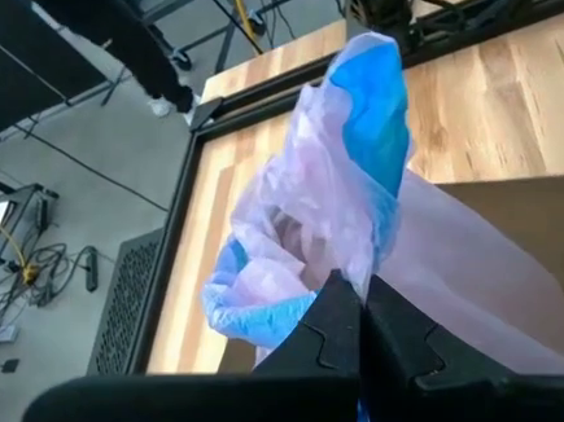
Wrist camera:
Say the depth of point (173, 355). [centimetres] 54.2 centimetres
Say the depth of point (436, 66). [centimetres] 55.0 centimetres
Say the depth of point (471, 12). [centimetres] 54.0 centimetres
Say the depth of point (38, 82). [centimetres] 330.4 centimetres
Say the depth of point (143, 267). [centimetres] 100.6 centimetres
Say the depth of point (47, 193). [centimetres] 292.6 centimetres
